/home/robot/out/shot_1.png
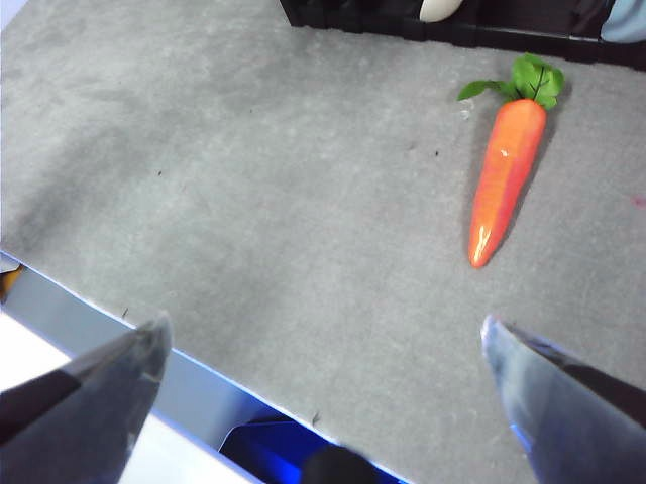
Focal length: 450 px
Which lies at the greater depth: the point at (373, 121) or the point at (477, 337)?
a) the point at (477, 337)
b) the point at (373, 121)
b
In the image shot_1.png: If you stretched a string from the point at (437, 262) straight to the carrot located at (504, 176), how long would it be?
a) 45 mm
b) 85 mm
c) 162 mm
b
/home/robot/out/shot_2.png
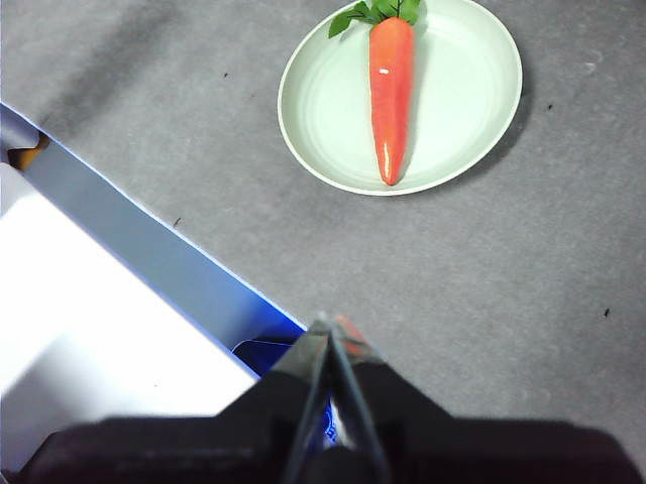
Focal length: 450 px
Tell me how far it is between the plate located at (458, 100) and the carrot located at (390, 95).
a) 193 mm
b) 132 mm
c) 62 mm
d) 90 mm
c
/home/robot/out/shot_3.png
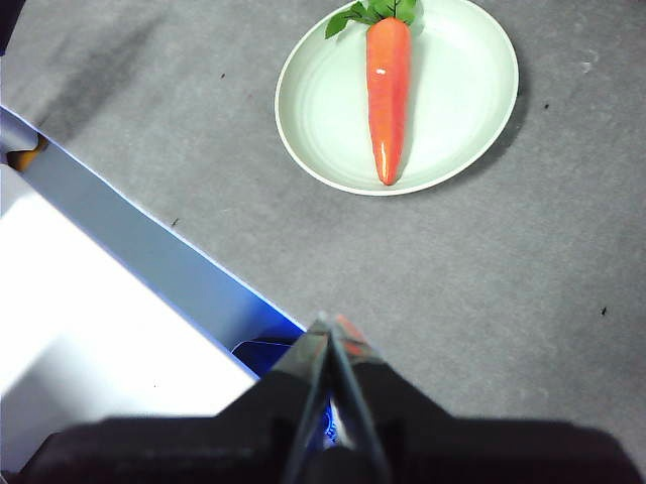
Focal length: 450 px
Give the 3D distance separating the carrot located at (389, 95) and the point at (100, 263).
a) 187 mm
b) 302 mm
b
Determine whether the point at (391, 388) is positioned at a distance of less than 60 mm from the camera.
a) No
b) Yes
a
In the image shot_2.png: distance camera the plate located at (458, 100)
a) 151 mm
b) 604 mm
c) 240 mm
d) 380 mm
d
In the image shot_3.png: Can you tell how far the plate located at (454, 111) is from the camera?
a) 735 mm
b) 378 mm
b
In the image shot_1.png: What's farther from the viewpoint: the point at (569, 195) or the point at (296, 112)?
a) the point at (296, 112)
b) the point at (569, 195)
a
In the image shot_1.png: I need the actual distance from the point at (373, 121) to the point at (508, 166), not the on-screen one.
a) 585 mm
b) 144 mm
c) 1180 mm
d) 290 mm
b
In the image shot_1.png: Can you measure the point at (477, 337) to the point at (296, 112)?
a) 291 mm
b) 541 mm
a
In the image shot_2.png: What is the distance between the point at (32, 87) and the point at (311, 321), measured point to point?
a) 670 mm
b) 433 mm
b
